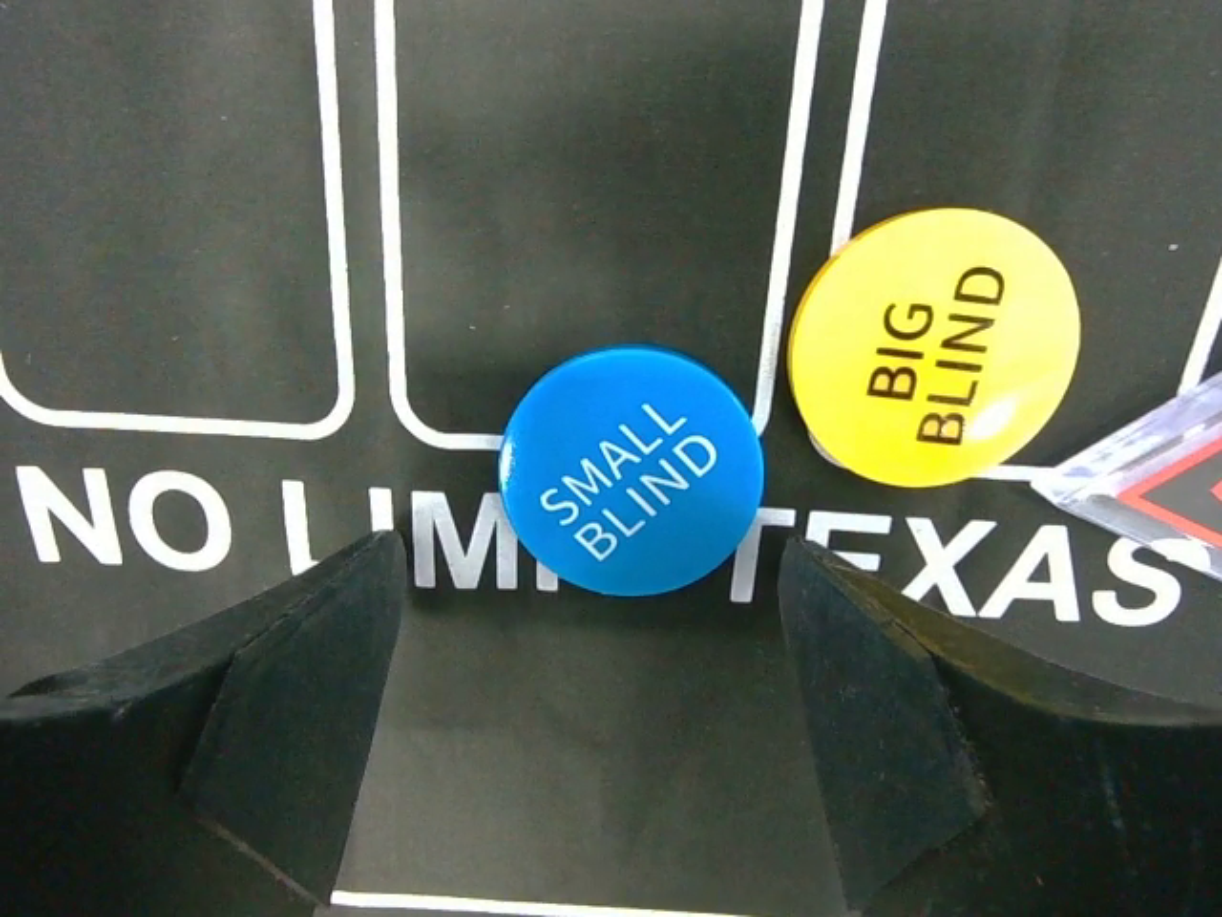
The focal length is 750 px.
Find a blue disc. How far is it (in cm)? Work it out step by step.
Position in the image: (631, 453)
Edge pixels: (499, 470), (762, 470)
Span in the image = 762 - 499 = 263 px
Physical span ≈ 4.9 cm
Depth = focal length × physical span / span in the image = 750 × 4.9 / 263 = 14.0 cm
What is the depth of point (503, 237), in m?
0.13
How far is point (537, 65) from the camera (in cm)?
12.3
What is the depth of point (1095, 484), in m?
0.14
